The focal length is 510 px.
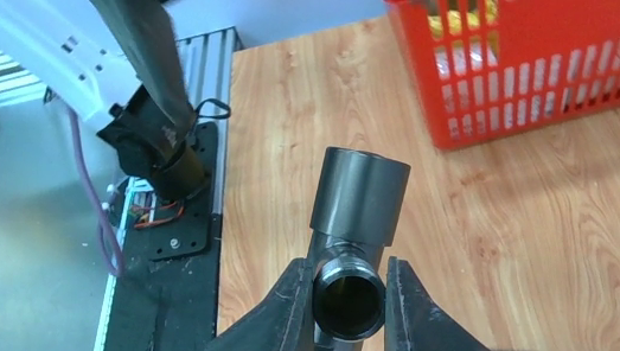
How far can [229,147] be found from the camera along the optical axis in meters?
0.658

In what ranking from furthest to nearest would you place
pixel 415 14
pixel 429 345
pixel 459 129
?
pixel 459 129
pixel 415 14
pixel 429 345

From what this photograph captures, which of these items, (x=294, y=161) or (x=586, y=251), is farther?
(x=294, y=161)

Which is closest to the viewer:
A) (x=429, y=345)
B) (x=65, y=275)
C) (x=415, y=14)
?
(x=429, y=345)

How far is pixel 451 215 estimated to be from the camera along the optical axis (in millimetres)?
509

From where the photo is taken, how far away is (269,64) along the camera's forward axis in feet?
2.445

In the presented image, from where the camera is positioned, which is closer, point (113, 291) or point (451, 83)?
point (451, 83)

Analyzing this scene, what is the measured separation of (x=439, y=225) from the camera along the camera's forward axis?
50.5 centimetres

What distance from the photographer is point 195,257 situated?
1.832ft

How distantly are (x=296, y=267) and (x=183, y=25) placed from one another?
0.755 m

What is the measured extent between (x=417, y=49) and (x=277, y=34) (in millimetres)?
437

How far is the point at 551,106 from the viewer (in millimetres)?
515

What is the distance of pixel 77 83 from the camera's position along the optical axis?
48.0 centimetres

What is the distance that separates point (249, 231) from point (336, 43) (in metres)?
0.320

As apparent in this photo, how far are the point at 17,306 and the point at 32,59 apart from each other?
11.25 inches

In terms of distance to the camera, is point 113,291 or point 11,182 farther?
point 11,182

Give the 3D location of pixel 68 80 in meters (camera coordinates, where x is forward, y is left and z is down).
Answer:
(0.477, 0.214, -0.084)

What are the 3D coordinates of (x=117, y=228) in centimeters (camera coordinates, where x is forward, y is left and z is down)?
(62.1, 22.7, 6.4)

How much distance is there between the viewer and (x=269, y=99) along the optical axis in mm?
697

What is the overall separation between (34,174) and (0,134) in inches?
5.40

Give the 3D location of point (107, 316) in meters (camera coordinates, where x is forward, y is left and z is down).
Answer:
(0.540, 0.212, 0.148)

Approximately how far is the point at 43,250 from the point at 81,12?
11.65 inches

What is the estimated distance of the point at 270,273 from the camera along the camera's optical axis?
0.524 metres
